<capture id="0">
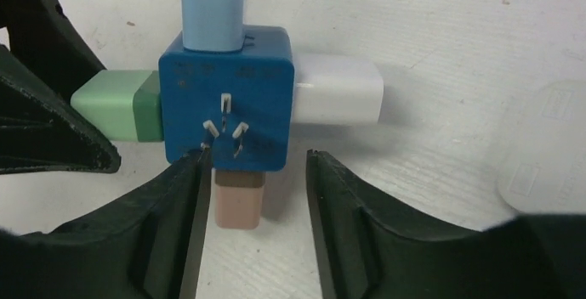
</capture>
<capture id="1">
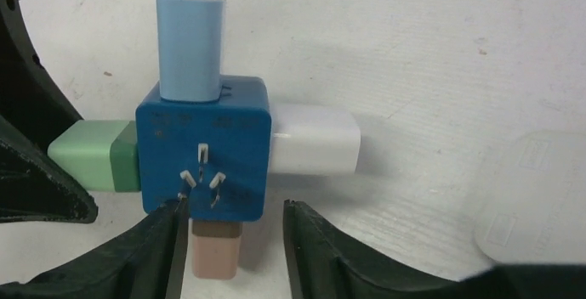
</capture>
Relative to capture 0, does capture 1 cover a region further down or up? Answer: up
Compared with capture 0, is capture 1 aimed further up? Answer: yes
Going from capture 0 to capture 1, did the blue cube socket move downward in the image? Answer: yes
